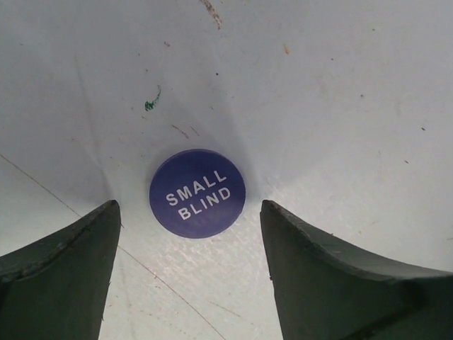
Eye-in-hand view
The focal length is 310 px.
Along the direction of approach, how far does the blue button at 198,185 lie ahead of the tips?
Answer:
0.4 inches
